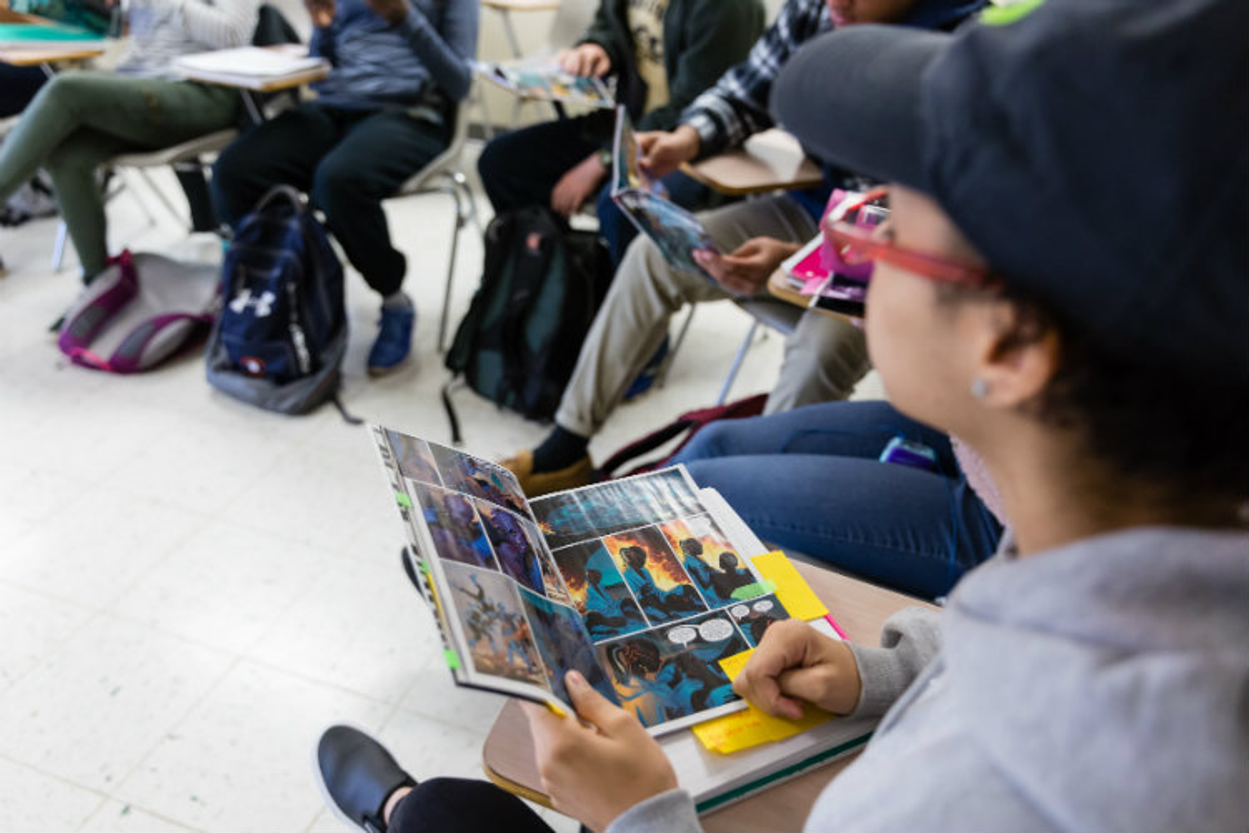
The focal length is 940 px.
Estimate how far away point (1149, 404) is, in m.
0.557
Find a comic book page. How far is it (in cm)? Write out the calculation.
Position in the image: (488, 572)
Endpoints: (375, 425), (565, 705)
Span in the image = √((565 − 375)² + (705 − 425)²) = 338 px
Real span ≈ 27.4 cm
Distance = focal length × real span / span in the image = 940 × 27.4 / 338 = 76.2 cm
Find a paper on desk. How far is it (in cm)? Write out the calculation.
Position in the image: (248, 62)
Endpoints: (177, 60), (323, 62)
Span in the image = √((323 − 177)² + (62 − 60)²) = 146 px
Real span ≈ 29.9 cm
Distance = focal length × real span / span in the image = 940 × 29.9 / 146 = 192.5 cm
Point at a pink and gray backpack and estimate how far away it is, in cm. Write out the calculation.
Position in the image: (140, 314)
Endpoints: (60, 349), (217, 279)
Span in the image = √((217 − 60)² + (349 − 279)²) = 172 px
Real span ≈ 37.4 cm
Distance = focal length × real span / span in the image = 940 × 37.4 / 172 = 204.4 cm
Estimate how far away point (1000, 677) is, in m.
0.574
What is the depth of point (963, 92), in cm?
54.8
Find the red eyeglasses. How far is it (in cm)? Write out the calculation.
Position in the image: (883, 249)
Endpoints: (828, 215), (990, 282)
Span in the image = √((990 − 828)² + (282 − 215)²) = 175 px
Real span ≈ 11.7 cm
Distance = focal length × real span / span in the image = 940 × 11.7 / 175 = 62.8 cm
